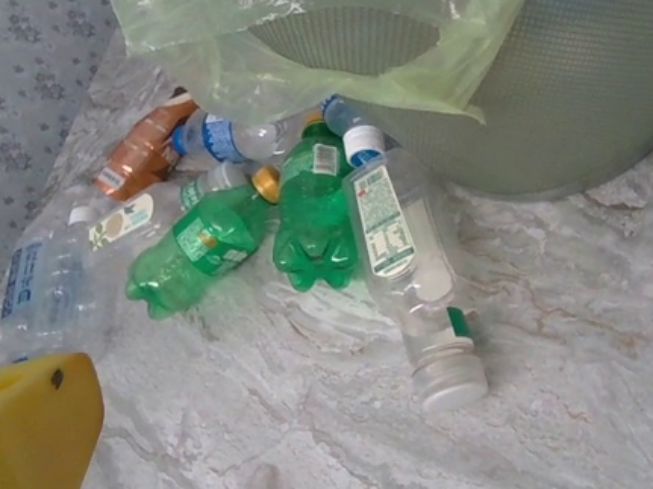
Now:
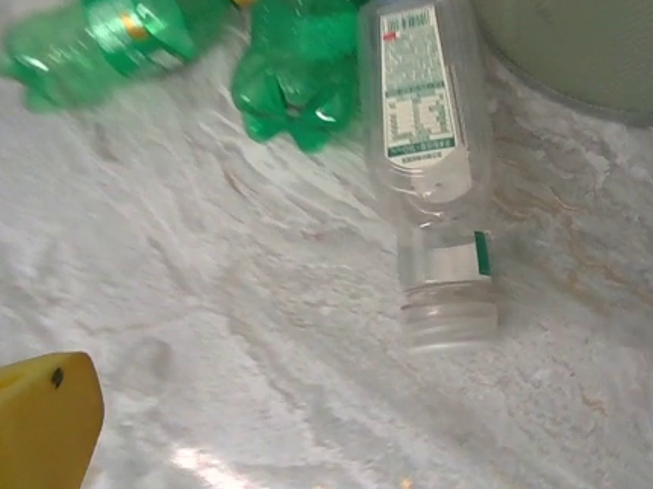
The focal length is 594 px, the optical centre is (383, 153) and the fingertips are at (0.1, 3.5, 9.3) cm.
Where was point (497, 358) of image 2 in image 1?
[502, 402]
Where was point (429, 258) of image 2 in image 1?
[429, 339]
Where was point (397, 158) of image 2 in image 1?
[381, 271]
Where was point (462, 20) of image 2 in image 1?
[409, 167]
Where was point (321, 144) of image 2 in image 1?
[347, 280]
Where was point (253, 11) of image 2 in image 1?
[279, 204]
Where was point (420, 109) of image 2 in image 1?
[388, 235]
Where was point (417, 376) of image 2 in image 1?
[449, 434]
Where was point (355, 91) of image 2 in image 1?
[355, 236]
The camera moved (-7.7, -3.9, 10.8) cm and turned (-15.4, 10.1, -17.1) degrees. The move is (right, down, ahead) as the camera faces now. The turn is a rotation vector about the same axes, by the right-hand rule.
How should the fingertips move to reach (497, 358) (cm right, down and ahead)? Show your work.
Match in image 1: (502, 402)
Lens distortion: small
Without the rotation = (502, 402) rotated by (15.4, -10.1, 17.1) degrees = (343, 236)
Shift in x = 343 - 497 = -154 px
Pixels from centre = 343 - 383 = -40 px
Depth = (focal length * move right - pixels from centre * move ahead) / shift = (594 * (-7.7) - (-40) * 10.8) / (-154) = (-4573.8 - (-432)) / (-154) = -4141.8 / (-154) = 26.9 cm
Right of the camera = (x - centre x) * depth / focal length = (497 - 383) * 26.9 / 594 = 5.2 cm
Down from the camera = (y - centre y) * depth / focal length = (358 - 153) * 26.9 / 594 = 9.3 cm
From the fingertips = (right, down, depth) - fingertips = (5.2, 9.3, 26.9) - (0.1, 3.5, 9.3) = (5.1, 5.8, 17.6) cm
Between the fingers? no
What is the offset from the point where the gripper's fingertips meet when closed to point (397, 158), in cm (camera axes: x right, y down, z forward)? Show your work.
Match in image 1: (381, 271)
Lens distortion: small
Without the rotation = (381, 271) rotated by (15.4, -10.1, 17.1) degrees = (266, 91)
Shift in x = 266 - 397 = -131 px
Pixels from centre = 266 - 383 = -117 px
Depth = (focal length * move right - pixels from centre * move ahead) / shift = (594 * (-7.7) - (-117) * 10.8) / (-131) = (-4573.8 - (-1263.6)) / (-131) = -3310.2 / (-131) = 25.3 cm
Right of the camera = (x - centre x) * depth / focal length = (397 - 383) * 25.3 / 594 = 0.6 cm
Down from the camera = (y - centre y) * depth / focal length = (158 - 153) * 25.3 / 594 = 0.2 cm
From the fingertips = (right, down, depth) - fingertips = (0.6, 0.2, 25.3) - (0.1, 3.5, 9.3) = (0.5, -3.3, 16.0) cm
Between the fingers? no
